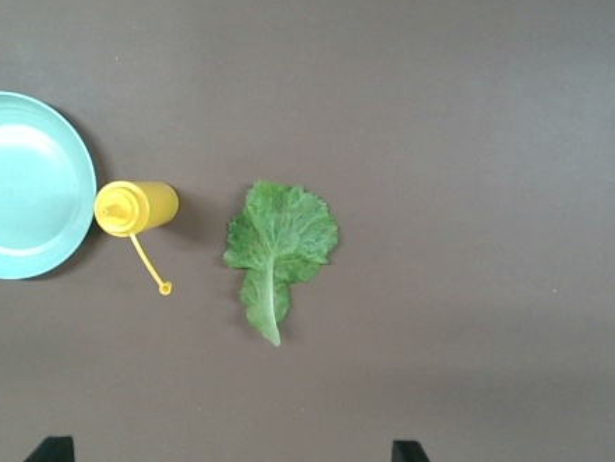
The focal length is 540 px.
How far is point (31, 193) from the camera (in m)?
0.590
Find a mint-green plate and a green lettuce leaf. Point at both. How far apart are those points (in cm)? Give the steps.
Mint-green plate: at (2, 173), depth: about 58.7 cm
Green lettuce leaf: at (285, 233), depth: about 58.2 cm
Gap in the image plane: about 31.7 cm
Depth gap = 58.7 - 58.2 = 0.5 cm
Distance = sqrt(gap in the image plane^2 + depth gap^2) = sqrt(31.7^2 + 0.5^2) = 31.7 cm
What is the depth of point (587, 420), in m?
0.625
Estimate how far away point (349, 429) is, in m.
0.632
